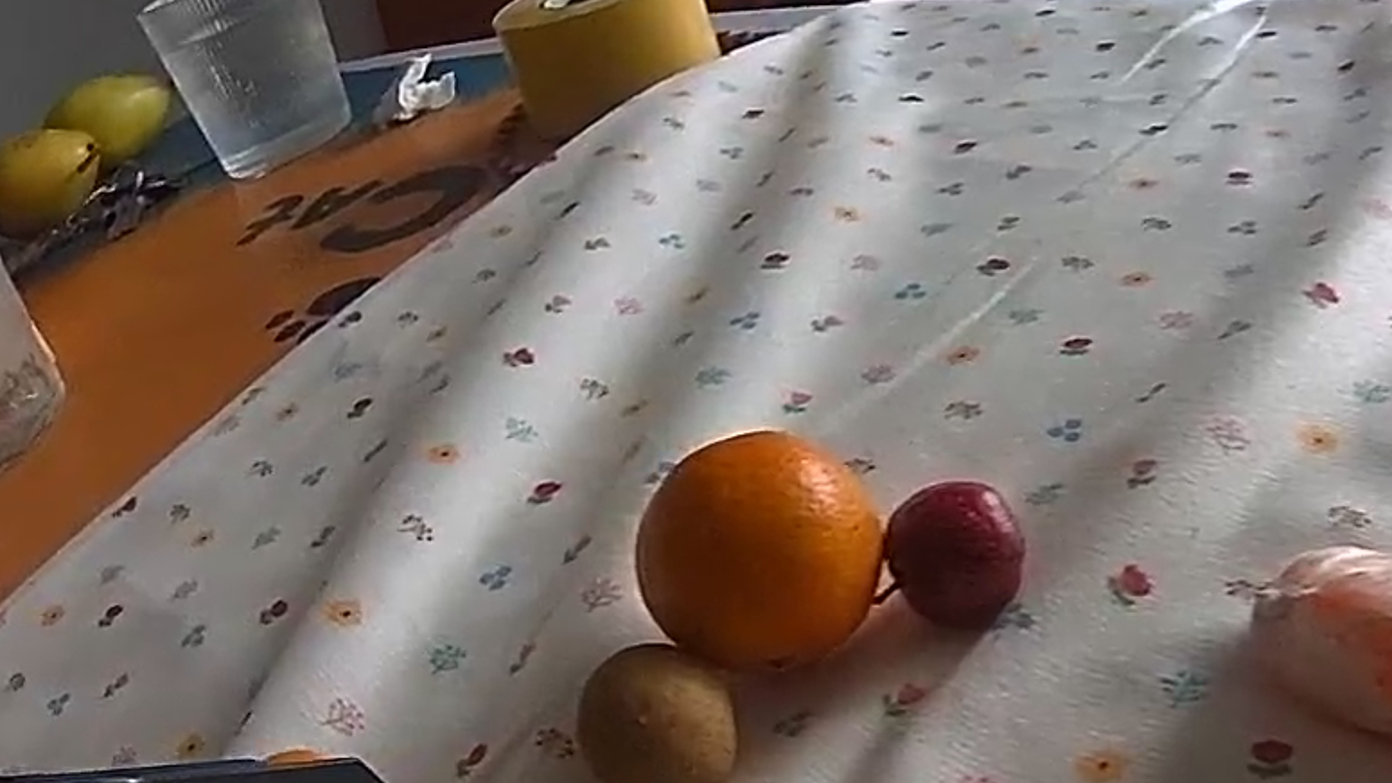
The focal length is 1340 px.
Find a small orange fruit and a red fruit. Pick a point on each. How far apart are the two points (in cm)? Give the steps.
Small orange fruit: at (757, 550), depth ≈ 21.3 cm
Red fruit: at (947, 543), depth ≈ 22.4 cm
Gap across the image ≈ 3.1 cm
Depth gap = 22.4 − 21.3 = 1.1 cm
Straight-line distance = √(gap across the image² + depth gap²) = √(3.1² + 1.1²) = 3.3 cm
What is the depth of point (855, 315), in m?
0.323
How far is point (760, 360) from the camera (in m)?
0.307
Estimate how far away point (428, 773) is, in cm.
23.8
